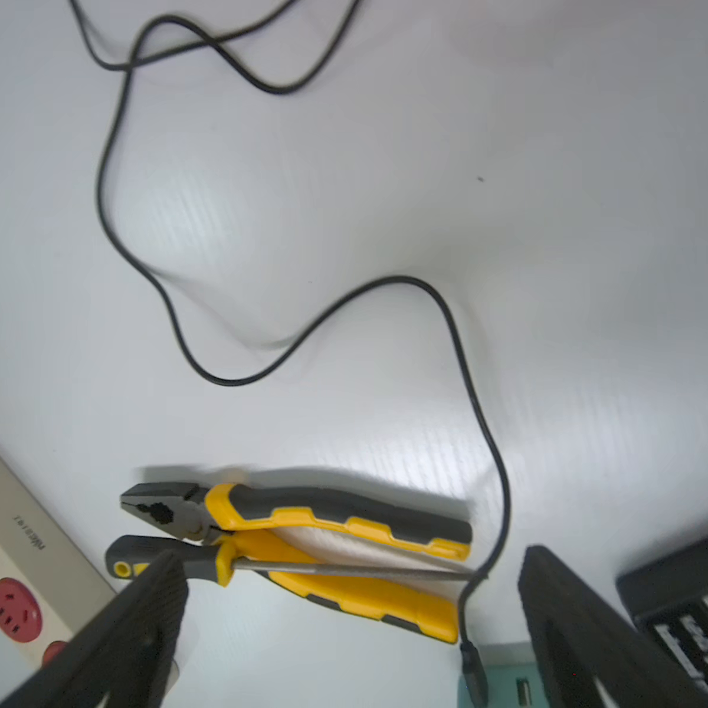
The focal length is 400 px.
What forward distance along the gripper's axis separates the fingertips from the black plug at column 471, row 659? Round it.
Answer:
Something like 4 cm.
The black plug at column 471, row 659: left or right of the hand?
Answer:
Right, that's it.
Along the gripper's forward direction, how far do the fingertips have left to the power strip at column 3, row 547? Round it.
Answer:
9 cm forward.
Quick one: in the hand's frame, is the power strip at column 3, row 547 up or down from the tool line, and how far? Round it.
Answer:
It's 11 cm down in the gripper's frame.
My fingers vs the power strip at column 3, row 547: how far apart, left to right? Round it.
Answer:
20 cm to the left.
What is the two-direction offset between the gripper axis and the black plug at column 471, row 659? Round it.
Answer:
Move the gripper 6 cm to the right and 12 cm down.
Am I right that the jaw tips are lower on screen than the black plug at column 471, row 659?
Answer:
No.
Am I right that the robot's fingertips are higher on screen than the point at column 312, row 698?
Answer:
Yes.
